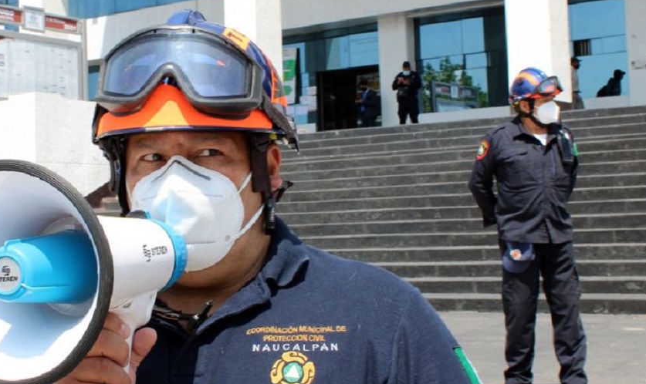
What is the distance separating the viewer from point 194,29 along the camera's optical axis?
185cm

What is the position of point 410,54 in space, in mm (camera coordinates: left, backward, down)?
(-2090, -23344, -3306)

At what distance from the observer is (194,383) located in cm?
162

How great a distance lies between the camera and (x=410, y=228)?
471 inches

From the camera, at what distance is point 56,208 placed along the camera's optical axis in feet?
4.48

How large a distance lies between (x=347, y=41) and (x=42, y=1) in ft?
24.6

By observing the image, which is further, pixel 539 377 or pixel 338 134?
pixel 338 134

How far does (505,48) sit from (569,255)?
1738 cm

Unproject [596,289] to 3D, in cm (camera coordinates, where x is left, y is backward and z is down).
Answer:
(-262, -937, 94)

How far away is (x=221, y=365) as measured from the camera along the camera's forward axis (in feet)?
5.33

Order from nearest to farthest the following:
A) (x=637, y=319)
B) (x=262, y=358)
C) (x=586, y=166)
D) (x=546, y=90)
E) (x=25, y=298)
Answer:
(x=25, y=298) < (x=262, y=358) < (x=546, y=90) < (x=637, y=319) < (x=586, y=166)

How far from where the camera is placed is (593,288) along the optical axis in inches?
369

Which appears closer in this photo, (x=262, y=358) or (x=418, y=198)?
(x=262, y=358)

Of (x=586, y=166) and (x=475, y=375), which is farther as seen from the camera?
(x=586, y=166)

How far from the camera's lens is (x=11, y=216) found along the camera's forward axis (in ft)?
4.62

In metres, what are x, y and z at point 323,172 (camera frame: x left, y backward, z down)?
(0.00, -14.64, -0.30)

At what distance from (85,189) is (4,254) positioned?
12083 millimetres

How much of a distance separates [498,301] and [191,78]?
26.3ft

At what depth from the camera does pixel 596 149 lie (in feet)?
42.2

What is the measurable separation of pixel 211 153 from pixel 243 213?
127 mm

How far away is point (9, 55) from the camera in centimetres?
1359

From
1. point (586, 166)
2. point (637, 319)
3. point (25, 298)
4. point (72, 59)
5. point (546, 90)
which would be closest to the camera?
point (25, 298)

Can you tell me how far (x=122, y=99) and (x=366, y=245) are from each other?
10210 mm
